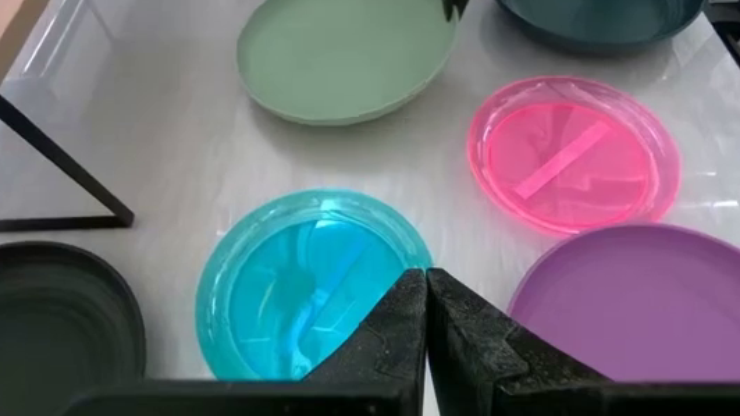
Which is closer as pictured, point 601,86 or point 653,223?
point 653,223

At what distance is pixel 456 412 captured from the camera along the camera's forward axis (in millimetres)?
76

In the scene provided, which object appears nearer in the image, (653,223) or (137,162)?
(653,223)

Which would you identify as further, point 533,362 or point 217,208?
point 217,208

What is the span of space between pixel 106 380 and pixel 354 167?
8.59 inches

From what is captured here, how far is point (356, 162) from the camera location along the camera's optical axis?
14.24 inches

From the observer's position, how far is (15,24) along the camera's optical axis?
0.241 meters

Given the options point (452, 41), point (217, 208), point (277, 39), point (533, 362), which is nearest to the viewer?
point (533, 362)

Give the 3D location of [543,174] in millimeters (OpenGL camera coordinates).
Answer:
(134, 26, -344)

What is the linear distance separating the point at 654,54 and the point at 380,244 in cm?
32.1

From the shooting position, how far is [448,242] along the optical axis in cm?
31.9

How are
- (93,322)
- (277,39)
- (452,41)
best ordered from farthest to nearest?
(277,39), (452,41), (93,322)

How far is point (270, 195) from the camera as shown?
349mm

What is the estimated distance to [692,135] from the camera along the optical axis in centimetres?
35.9

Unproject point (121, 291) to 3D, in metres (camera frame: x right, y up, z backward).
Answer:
(-0.156, -0.053, -0.287)

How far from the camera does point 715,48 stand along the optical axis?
1.351 feet

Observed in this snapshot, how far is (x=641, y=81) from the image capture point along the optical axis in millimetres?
393

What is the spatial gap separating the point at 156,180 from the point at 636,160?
380 mm

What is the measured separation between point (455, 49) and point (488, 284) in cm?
23.8

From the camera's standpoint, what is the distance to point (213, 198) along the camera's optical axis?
351 millimetres

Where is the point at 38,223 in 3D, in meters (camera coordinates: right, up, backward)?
(-0.250, -0.012, -0.344)

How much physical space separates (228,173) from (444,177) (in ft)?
0.559

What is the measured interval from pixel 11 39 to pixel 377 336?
0.271 m
